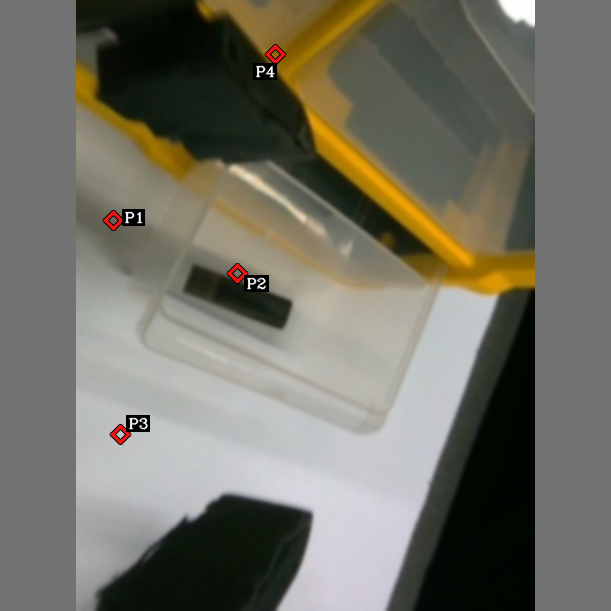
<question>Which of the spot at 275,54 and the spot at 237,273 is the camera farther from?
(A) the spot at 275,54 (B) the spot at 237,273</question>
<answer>(B) the spot at 237,273</answer>
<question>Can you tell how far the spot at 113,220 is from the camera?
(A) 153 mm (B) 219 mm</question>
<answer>(B) 219 mm</answer>
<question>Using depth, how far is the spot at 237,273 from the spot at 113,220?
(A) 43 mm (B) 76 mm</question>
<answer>(B) 76 mm</answer>
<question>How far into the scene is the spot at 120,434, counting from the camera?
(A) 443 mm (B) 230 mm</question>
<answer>(B) 230 mm</answer>
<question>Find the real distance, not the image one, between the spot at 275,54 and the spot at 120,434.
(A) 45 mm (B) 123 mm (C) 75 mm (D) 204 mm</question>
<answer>(D) 204 mm</answer>
